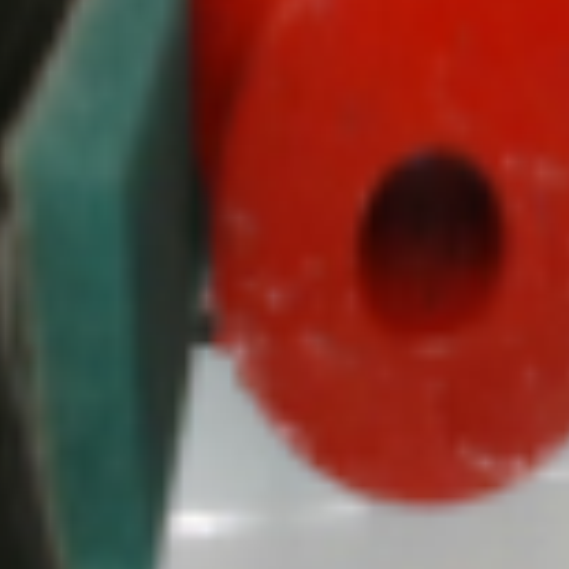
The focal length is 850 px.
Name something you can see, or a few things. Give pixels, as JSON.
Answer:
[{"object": "red gear", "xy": [429, 195]}]

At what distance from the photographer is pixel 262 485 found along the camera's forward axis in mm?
369

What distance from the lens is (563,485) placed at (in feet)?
1.210

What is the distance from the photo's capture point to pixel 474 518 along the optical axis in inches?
14.76

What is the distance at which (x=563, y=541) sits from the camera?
379 millimetres

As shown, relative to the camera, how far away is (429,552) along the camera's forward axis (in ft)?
1.253

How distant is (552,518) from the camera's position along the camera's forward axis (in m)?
0.375

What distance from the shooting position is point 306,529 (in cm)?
37.7

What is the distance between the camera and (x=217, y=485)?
369 millimetres
